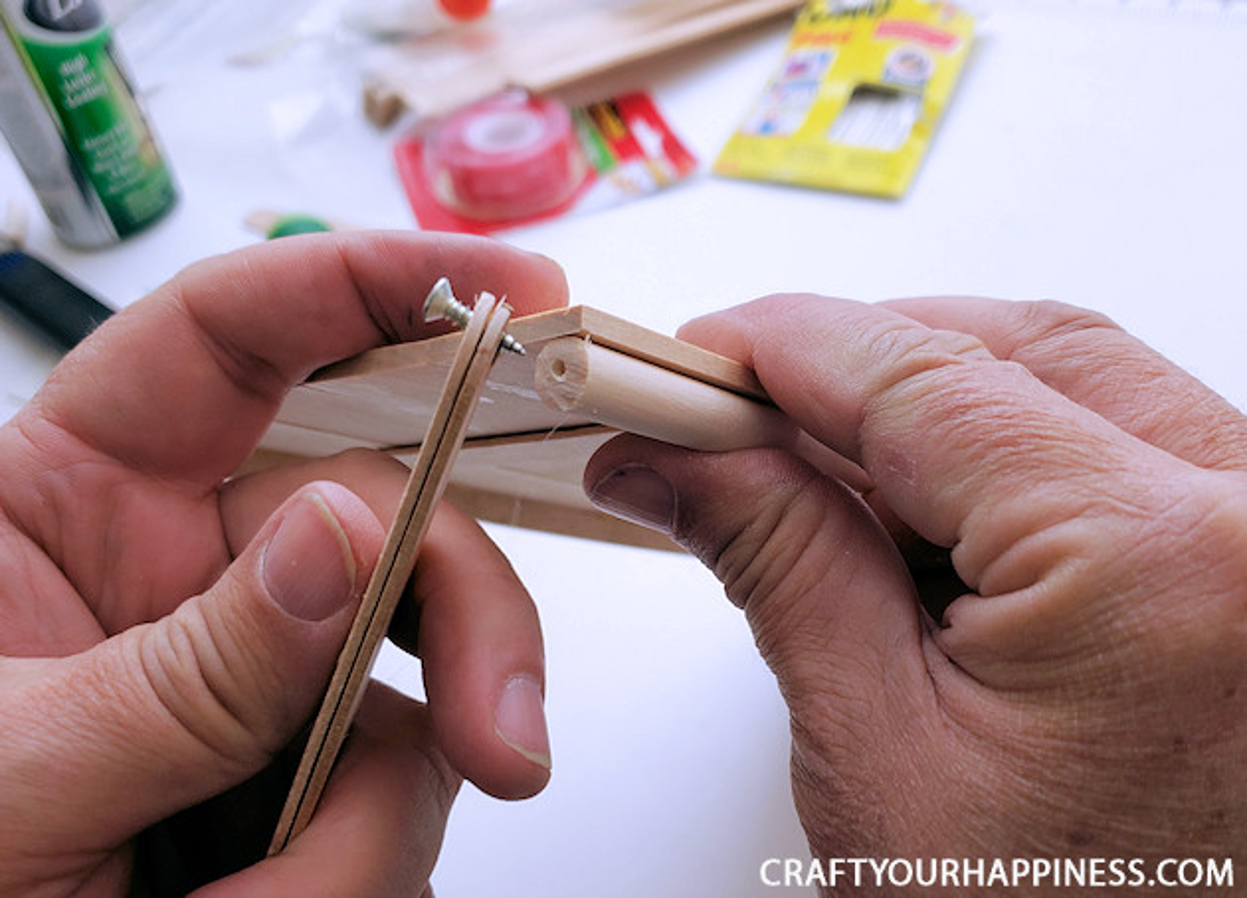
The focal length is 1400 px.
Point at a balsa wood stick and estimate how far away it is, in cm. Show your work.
Position in the image: (392, 562)
Edges: (278, 851), (495, 305)
Apparent size = √((495 − 278)² + (851 − 305)²) = 588 px
Real size ≈ 9.3 cm
Depth = focal length × real size ÷ apparent size = 1400 × 9.3 ÷ 588 = 22.1 cm
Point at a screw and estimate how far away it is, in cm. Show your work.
Position in the image: (458, 313)
Edges: (428, 295), (523, 353)
Apparent size = √((523 − 428)² + (353 − 295)²) = 111 px
Real size ≈ 1.7 cm
Depth = focal length × real size ÷ apparent size = 1400 × 1.7 ÷ 111 = 21.4 cm
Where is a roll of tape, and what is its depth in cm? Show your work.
Position in the image: (505, 159)
Edges: (426, 169), (578, 149)
Apparent size = √((578 − 426)² + (169 − 149)²) = 153 px
Real size ≈ 5.0 cm
Depth = focal length × real size ÷ apparent size = 1400 × 5.0 ÷ 153 = 45.8 cm
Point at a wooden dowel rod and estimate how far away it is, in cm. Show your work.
Position in the image: (673, 408)
Edges: (539, 364), (863, 471)
Apparent size = √((863 − 539)² + (471 − 364)²) = 341 px
Real size ≈ 5.5 cm
Depth = focal length × real size ÷ apparent size = 1400 × 5.5 ÷ 341 = 22.6 cm
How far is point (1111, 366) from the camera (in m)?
0.270
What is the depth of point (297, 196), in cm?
47.2
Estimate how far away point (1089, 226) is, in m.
0.427
